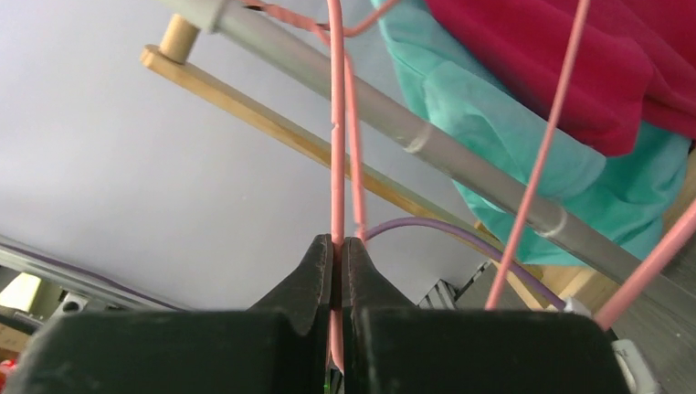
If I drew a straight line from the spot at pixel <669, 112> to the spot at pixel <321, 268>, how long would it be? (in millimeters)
429
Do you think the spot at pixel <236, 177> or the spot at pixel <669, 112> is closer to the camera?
spot at pixel <669, 112>
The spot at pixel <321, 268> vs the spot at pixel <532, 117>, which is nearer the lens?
spot at pixel <321, 268>
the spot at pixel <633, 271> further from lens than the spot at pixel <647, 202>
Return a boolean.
False
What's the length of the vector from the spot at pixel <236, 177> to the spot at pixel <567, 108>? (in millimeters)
489
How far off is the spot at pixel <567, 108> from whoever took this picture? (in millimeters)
315
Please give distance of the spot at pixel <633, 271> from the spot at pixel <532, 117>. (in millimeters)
137
